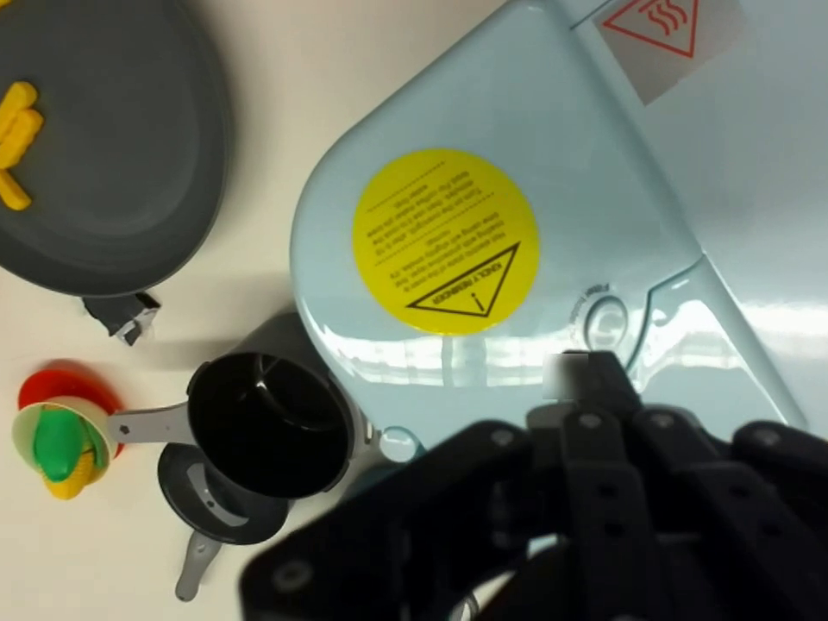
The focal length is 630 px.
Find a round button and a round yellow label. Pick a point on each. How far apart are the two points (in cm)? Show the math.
Round button: pixel (606, 320), depth ≈ 21.1 cm
Round yellow label: pixel (445, 235), depth ≈ 21.0 cm
Gap across the image ≈ 6.1 cm
Depth gap = 21.1 - 21.0 = 0.1 cm
Straight-line distance = √(gap across the image² + depth gap²) = √(6.1² + 0.1²) = 6.1 cm
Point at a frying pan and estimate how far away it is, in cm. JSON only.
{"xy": [119, 173], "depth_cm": 44.9}
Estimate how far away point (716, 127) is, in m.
0.19
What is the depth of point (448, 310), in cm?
21.9
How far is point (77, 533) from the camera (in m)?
0.61
